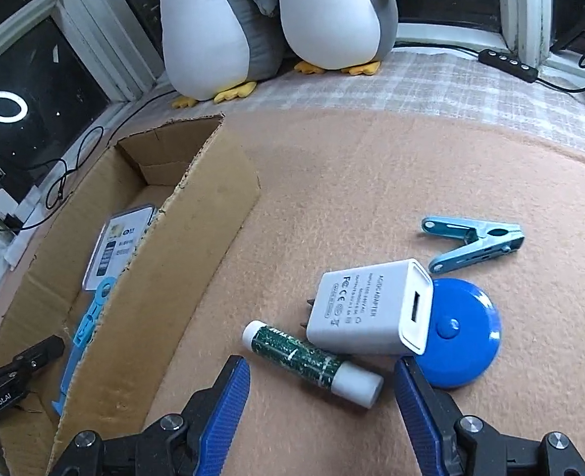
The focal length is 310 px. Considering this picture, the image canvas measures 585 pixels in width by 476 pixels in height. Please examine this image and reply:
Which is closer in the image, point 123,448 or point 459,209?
point 123,448

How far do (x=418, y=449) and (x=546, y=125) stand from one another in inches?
10.21

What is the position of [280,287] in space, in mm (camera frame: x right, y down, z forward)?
(-7, 28, 174)

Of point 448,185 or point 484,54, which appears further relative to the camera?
point 484,54

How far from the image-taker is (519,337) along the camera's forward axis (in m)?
0.111

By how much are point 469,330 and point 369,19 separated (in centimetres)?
29.2

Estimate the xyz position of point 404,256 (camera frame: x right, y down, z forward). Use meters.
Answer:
(0.059, 0.009, 0.158)

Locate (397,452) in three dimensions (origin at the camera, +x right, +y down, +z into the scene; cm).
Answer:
(4.4, 9.0, 10.4)

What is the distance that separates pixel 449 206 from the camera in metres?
0.167

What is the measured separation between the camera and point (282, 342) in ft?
0.449

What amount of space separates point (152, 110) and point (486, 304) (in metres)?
0.567

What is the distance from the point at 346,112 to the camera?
260mm

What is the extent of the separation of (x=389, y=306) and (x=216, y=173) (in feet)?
0.399

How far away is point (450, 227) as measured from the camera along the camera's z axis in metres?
0.151

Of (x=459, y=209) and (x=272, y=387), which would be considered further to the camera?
(x=459, y=209)

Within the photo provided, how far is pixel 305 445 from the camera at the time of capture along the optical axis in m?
0.119

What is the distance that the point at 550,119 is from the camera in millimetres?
184

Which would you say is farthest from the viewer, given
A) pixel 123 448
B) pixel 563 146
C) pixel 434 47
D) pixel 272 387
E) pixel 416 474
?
pixel 434 47

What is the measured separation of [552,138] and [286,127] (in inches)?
9.05

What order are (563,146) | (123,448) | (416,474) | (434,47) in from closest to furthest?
(123,448)
(416,474)
(563,146)
(434,47)

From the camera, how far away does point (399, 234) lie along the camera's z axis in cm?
16.8

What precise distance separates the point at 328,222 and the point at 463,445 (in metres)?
0.147

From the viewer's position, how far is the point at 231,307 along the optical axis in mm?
178
